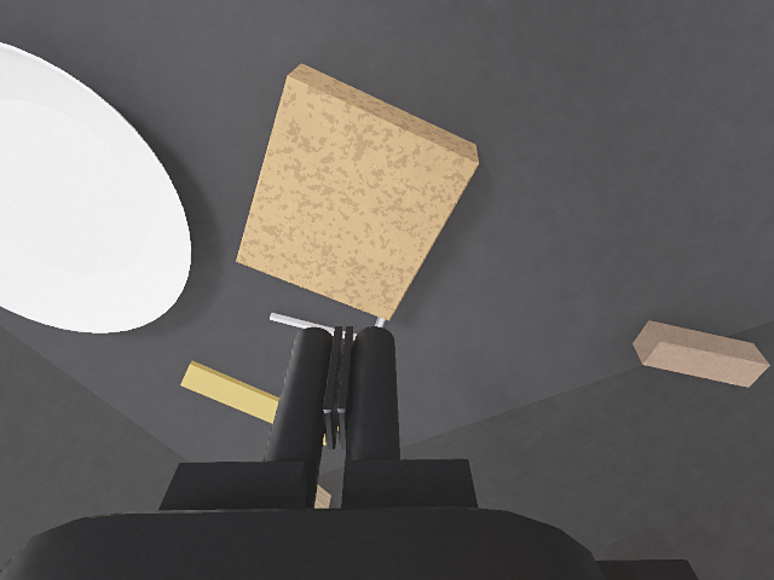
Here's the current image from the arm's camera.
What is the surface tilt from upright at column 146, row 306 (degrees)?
54
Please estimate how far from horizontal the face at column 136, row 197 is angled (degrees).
1
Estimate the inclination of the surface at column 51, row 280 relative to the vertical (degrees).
67
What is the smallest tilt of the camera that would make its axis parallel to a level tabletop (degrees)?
54
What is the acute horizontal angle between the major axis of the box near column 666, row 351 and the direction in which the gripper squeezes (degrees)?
11
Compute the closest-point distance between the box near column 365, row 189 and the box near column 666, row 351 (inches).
5.0
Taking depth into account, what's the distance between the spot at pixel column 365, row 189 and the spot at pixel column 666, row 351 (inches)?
6.8
